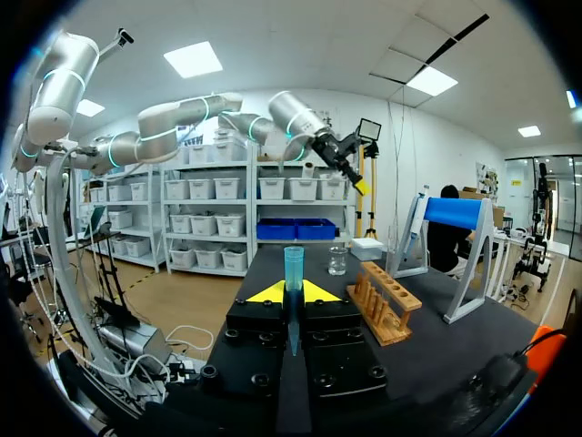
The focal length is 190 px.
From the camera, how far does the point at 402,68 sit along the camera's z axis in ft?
5.24

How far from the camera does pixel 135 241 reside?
6.973ft

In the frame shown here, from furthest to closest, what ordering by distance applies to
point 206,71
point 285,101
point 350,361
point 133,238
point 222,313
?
1. point 133,238
2. point 206,71
3. point 222,313
4. point 285,101
5. point 350,361

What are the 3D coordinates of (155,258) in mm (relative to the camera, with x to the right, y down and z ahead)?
(-1868, 614, 2038)

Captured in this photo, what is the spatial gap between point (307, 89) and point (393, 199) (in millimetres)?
2090

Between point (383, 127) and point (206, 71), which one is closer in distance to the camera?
point (206, 71)

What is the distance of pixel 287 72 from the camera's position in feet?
6.61

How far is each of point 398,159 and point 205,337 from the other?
127.05 inches

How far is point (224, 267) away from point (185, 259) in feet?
1.66

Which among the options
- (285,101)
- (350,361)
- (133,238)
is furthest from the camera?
(133,238)

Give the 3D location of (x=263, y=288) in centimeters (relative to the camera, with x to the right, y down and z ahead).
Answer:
(-9.1, 21.8, 52.0)

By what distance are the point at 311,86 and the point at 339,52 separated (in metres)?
0.86

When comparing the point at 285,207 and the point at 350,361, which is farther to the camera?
the point at 285,207

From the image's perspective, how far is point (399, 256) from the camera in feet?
1.78

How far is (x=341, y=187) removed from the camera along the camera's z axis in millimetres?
2048

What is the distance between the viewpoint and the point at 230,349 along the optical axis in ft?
0.23

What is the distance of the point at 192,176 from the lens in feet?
7.96

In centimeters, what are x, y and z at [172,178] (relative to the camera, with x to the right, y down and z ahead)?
(-174.0, -47.7, 230.4)

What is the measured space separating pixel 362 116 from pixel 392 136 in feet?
1.86

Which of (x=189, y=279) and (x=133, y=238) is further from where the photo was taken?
(x=133, y=238)

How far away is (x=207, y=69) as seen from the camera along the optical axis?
67.44 inches

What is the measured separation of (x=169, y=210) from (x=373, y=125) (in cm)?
294.7

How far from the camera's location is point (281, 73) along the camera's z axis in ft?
6.68
